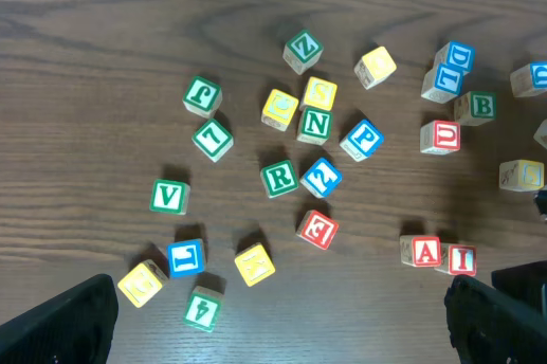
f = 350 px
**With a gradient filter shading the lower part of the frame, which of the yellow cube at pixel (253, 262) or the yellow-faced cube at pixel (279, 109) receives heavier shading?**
the yellow cube

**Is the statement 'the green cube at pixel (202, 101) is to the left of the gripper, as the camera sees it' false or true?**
true

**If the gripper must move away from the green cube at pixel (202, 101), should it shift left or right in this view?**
right

